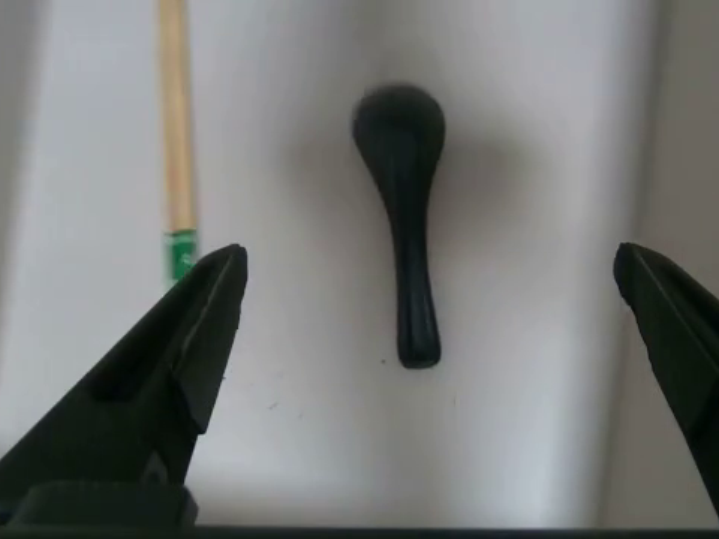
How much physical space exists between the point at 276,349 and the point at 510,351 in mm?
118

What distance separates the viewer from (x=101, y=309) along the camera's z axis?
26.9 cm

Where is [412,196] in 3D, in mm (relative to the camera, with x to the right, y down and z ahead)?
(26, -35, 237)

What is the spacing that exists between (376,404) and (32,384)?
0.181m

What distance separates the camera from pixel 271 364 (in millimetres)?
257

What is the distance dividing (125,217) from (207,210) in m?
0.044

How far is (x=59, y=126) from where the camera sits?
0.875 feet

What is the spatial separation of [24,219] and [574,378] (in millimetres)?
297

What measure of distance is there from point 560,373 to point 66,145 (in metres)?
0.279

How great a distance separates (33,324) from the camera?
27.3 centimetres

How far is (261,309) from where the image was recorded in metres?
0.254

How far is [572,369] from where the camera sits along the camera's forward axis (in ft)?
0.788

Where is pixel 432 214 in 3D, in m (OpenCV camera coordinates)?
(0.037, -0.028, 0.247)

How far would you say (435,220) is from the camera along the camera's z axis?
0.247 meters

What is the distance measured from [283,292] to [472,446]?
0.123m

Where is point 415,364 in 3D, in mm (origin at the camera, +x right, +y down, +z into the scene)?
(28, 48, 247)

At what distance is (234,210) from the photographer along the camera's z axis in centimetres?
25.4

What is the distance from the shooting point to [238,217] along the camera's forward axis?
0.254 m
